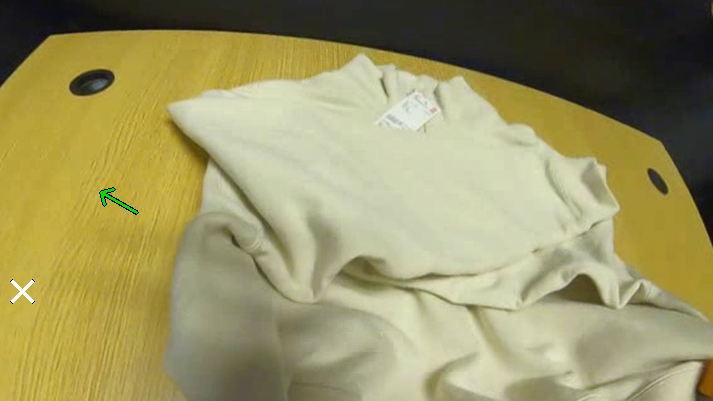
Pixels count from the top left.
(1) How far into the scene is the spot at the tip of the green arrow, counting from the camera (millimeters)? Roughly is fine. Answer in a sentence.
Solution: The depth at the spot at the tip of the green arrow is 239 millimetres.
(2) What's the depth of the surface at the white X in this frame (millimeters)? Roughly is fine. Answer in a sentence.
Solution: Along the camera's viewing axis, the surface at the white X is 177 millimetres out.
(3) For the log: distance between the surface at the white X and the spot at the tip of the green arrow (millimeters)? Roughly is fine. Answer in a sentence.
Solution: The surface at the white X and the spot at the tip of the green arrow are 97 millimetres apart.
